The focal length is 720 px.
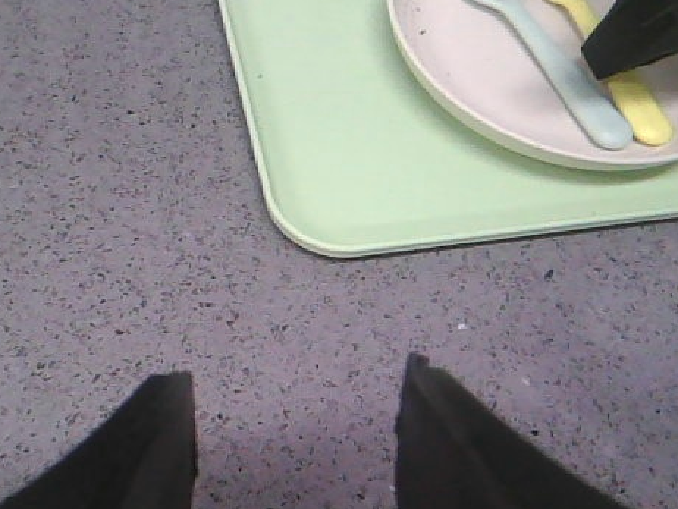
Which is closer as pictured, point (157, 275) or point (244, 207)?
point (157, 275)

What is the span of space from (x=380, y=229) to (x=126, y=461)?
257 millimetres

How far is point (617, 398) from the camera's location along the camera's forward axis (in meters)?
0.313

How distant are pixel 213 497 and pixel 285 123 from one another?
0.184 m

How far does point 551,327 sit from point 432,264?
0.058 m

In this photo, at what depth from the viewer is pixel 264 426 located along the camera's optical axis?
27.8 cm

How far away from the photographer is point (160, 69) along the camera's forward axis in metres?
0.366

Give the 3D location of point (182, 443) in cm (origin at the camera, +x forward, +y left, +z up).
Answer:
(10.8, 2.4, -2.9)

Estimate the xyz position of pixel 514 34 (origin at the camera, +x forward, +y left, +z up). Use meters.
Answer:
(0.416, -0.099, 0.125)

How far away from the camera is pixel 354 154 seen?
0.356 metres

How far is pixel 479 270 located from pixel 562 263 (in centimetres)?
4.2

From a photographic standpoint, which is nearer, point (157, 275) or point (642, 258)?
point (157, 275)

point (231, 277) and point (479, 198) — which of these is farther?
point (479, 198)

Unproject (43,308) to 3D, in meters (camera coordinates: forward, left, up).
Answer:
(0.286, 0.120, -0.022)

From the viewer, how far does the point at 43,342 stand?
0.279m

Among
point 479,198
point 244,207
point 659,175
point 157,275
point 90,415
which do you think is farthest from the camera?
point 659,175

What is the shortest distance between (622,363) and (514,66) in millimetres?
172

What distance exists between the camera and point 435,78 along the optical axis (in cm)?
38.8

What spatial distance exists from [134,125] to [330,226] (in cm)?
10.9

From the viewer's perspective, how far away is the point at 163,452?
94 mm

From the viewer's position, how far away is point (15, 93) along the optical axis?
0.342m

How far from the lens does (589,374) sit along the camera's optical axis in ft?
1.037

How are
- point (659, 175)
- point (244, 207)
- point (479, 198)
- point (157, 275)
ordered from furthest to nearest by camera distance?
1. point (659, 175)
2. point (479, 198)
3. point (244, 207)
4. point (157, 275)
